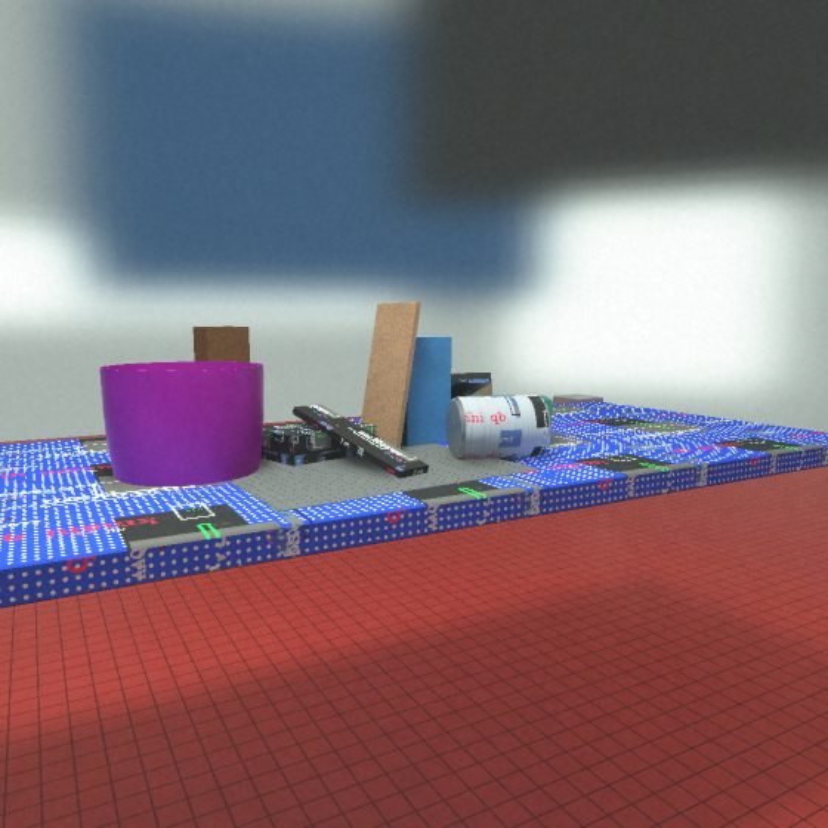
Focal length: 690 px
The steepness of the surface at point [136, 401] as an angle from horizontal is 89 deg.
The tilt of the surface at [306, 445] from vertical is 0 deg.
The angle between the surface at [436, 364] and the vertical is 0 deg.
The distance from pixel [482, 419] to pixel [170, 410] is 337 millimeters.
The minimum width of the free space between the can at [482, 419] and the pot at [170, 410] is 219 millimeters.
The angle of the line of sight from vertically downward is 83 deg.
